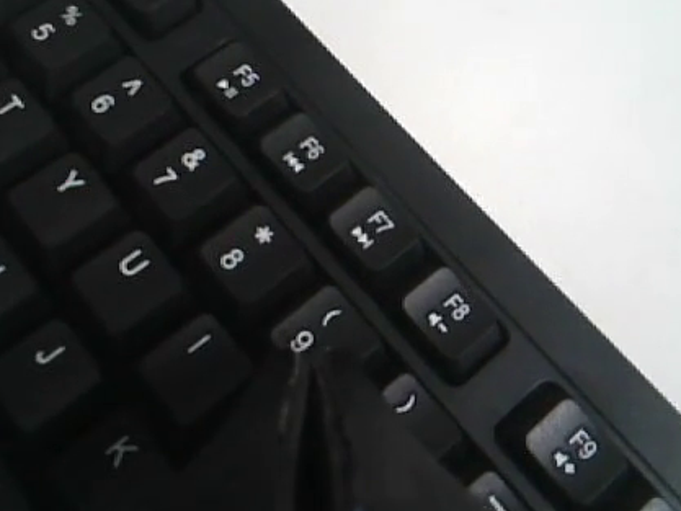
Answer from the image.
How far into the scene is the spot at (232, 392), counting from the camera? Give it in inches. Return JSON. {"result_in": 5.1}
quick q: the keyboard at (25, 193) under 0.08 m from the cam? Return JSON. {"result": false}
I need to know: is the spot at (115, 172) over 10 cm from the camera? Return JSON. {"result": true}
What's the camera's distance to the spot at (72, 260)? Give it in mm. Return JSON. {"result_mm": 136}
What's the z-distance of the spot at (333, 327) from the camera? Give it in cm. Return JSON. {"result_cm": 13.5}
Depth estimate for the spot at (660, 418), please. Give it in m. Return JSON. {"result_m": 0.140}
